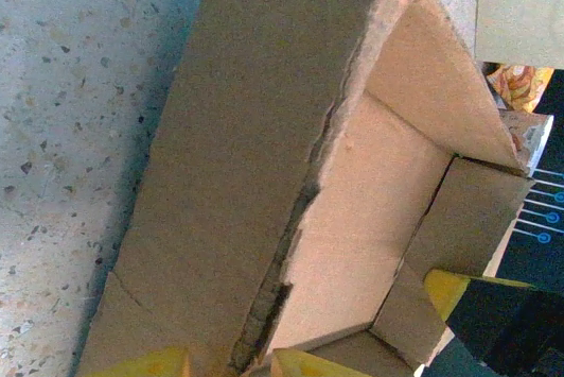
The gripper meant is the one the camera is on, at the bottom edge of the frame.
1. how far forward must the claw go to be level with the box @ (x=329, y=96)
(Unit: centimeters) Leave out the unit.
1.6
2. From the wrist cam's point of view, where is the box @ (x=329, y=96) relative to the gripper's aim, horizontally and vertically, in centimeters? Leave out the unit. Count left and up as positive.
(-1.9, 5.7)
